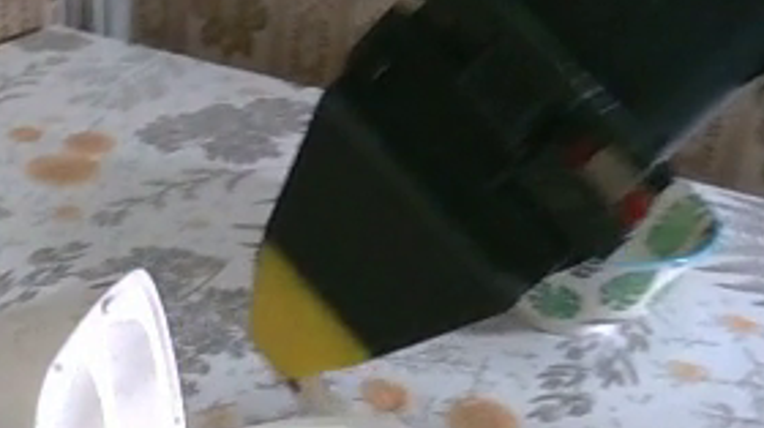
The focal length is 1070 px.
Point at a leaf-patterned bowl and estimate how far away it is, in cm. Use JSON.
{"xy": [598, 293], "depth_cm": 43.5}
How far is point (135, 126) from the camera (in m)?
0.652
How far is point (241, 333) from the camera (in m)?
0.453
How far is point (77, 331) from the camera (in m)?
0.066
